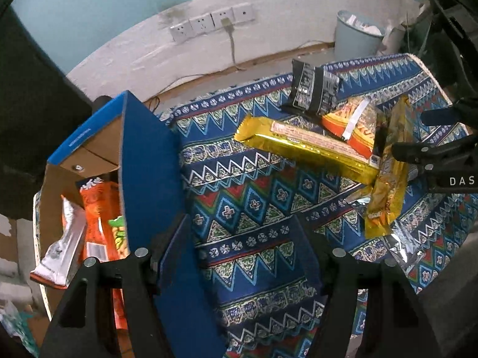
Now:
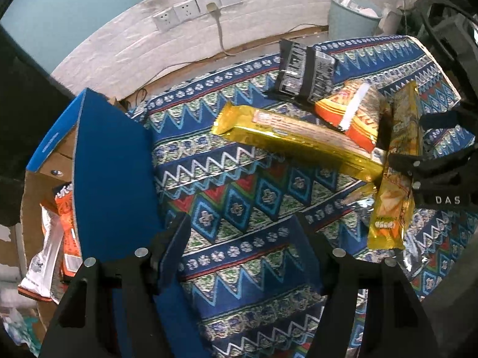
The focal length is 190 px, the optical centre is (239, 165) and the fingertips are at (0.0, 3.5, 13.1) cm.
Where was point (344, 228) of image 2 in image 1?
[346, 223]
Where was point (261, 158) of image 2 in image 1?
[276, 162]
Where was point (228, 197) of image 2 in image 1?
[247, 194]
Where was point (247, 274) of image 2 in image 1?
[262, 262]
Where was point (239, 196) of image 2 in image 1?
[256, 194]
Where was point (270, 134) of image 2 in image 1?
[285, 142]
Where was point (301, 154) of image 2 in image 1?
[310, 160]
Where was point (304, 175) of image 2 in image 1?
[312, 178]
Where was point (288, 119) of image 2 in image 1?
[299, 130]
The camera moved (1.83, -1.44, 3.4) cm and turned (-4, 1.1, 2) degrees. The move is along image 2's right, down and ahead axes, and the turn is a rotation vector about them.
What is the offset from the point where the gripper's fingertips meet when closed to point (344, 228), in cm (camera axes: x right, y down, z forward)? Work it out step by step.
Same point in image 1: (346, 223)
Lens distortion: large, but it mostly cancels out here
Without the rotation = (346, 223) rotated by (4, -1.1, -2) degrees = (341, 205)
Disparity in y = 205 - 228 = -23 px
Pixels from centre = 205 - 165 = 40 px
Depth = (focal length * move down - pixels from centre * move ahead) / disparity = (190 * (-1.44) - 40 * 3.4) / (-23) = (-273.6 - 136) / (-23) = -409.6 / (-23) = 17.8 cm
Right of the camera: about 11.6 cm
Down from the camera: about 6.9 cm
From the fingertips = (right, down, depth) - fingertips = (11.6, 6.9, 17.8) - (0.0, 3.5, 13.1) = (11.6, 3.4, 4.7) cm
Would closing now pinch that exact spot? no
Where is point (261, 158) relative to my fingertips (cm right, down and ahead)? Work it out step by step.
Same point in image 1: (276, 162)
Lens distortion: small
Without the rotation = (276, 162) rotated by (4, -1.1, -2) degrees = (272, 148)
Disparity in x = 272 - 261 = 11 px
Pixels from centre = 272 - 239 = 33 px
Depth = (focal length * move right - pixels from centre * move ahead) / disparity = (190 * 1.83 - 33 * 3.4) / 11 = (347.7 - 112.2) / 11 = 235.5 / 11 = 21.4 cm
Right of the camera = (x - centre x) * depth / focal length = (261 - 239) * 21.4 / 190 = 2.5 cm
Down from the camera = (y - centre y) * depth / focal length = (158 - 165) * 21.4 / 190 = -0.8 cm
From the fingertips = (right, down, depth) - fingertips = (2.5, -0.8, 21.4) - (0.0, 3.5, 13.1) = (2.5, -4.3, 8.3) cm
Would closing now pinch that exact spot? no
